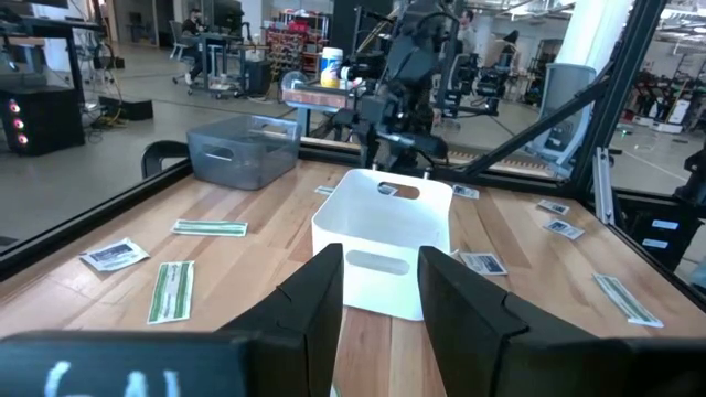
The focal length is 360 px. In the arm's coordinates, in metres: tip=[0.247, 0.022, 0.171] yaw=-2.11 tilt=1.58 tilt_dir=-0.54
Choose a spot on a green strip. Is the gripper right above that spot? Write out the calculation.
Green strip: at (162, 266)
Where the gripper would land: below the picture
Gap right in the picture ≈ -0.202 m
Gap up in the picture ≈ 0.240 m
Picture right, in the arm's axes = (cos(yaw), sin(yaw)) = (cos(-2.11), sin(-2.11)) = (-0.513, -0.858)
Picture up, in the arm's axes = (-sin(yaw), cos(yaw)) = (0.858, -0.513)
Move = gap right · picture right + gap up · picture up = -0.202 · (-0.513, -0.858) + 0.240 · (0.858, -0.513) = (0.310, 0.050) m
Target = tip + move = (0.247, 0.022) + (0.310, 0.050) = (0.557, 0.072) m
Distance to move = √(0.310² + 0.050²) = 0.314 m
Lined up (within 0.02 m)? 0.314 ≥ 0.02, so no
